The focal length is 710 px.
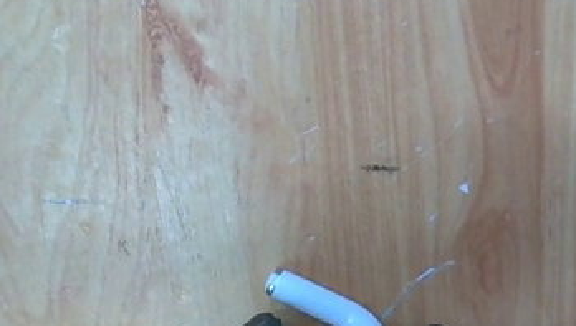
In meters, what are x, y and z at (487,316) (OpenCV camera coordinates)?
(0.042, 0.032, 0.144)

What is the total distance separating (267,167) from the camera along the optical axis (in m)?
0.144

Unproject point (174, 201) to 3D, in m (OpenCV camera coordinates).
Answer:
(-0.022, 0.008, 0.147)

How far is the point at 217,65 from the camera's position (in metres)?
0.141

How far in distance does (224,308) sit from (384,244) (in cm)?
3.7

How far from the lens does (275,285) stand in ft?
0.479

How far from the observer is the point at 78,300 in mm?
154

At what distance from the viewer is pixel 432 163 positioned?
0.457ft

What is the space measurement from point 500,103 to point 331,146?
0.034 meters

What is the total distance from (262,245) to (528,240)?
0.179ft

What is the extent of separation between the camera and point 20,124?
148 mm

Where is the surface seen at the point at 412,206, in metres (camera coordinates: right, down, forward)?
(0.025, 0.009, 0.141)

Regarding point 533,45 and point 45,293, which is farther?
point 45,293

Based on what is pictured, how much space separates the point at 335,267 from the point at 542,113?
0.051 meters

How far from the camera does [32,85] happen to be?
14.6 centimetres

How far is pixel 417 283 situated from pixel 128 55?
72 millimetres

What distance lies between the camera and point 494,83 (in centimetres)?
13.5

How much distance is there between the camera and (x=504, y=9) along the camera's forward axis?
0.133m
